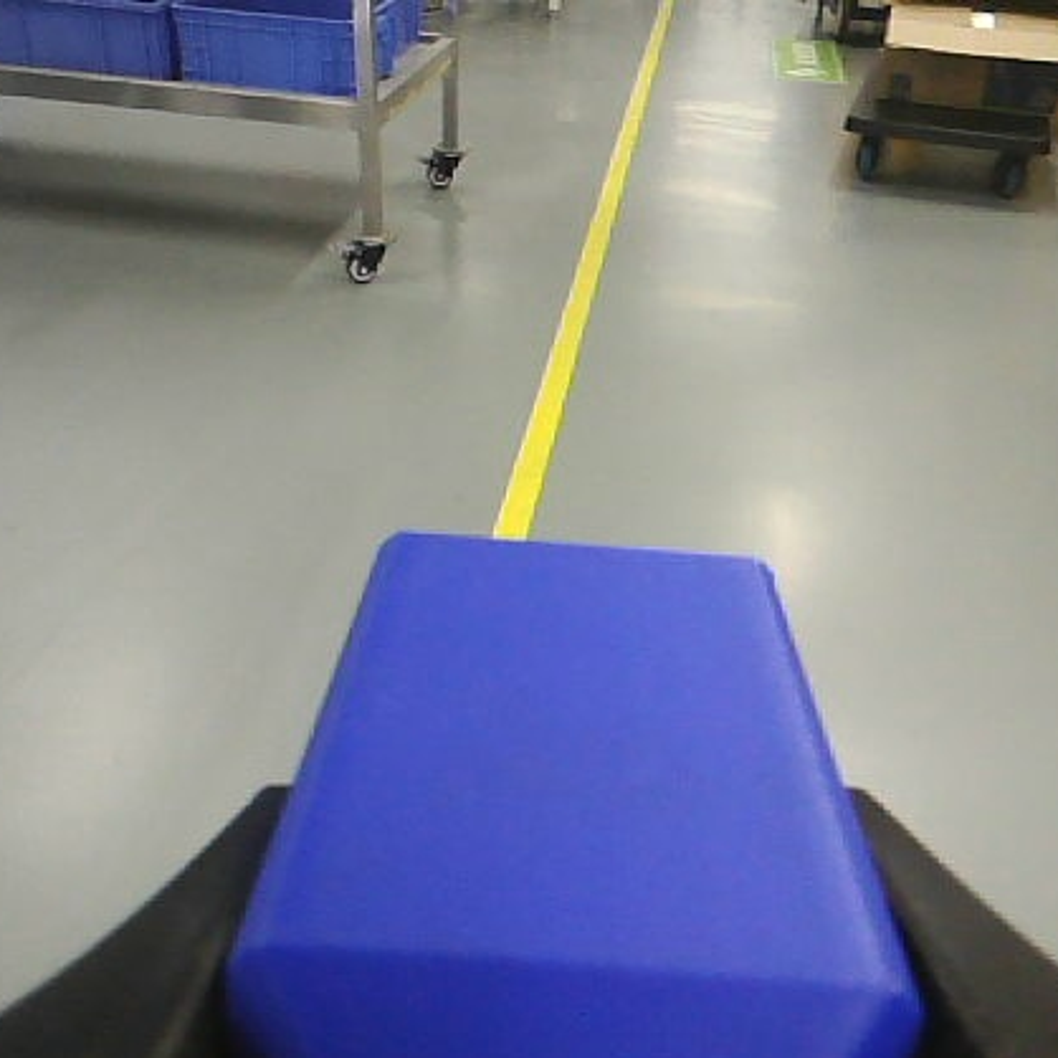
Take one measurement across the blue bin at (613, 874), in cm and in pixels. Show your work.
Real size: about 4.7 cm
Endpoints: (259, 874), (877, 874)
Size in pixels = 877 - 259 = 618 px
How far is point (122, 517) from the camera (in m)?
2.007
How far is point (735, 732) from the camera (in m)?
0.115
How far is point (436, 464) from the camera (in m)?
2.204
